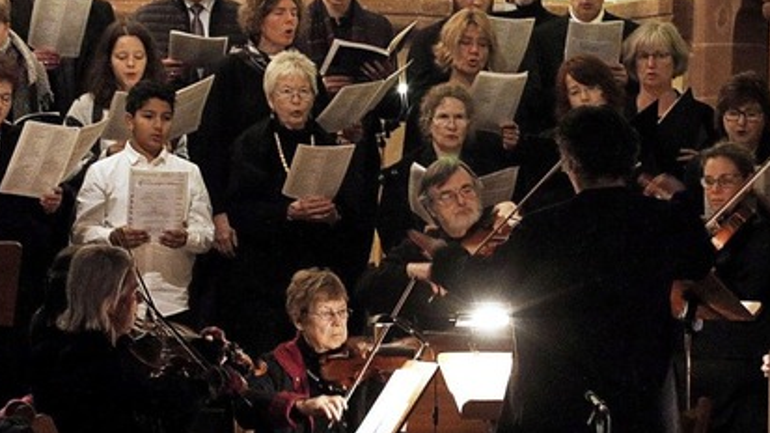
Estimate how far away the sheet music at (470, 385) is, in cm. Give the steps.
Opposite edges: (436, 362), (513, 362)
Actual span ~ 20.9 cm
Span in pixels = 513 - 436 = 77 px
Focal length ~ 3620 px
Depth = focal length * actual span / span in pixels = 3620 * 20.9 / 77 = 982.6 cm
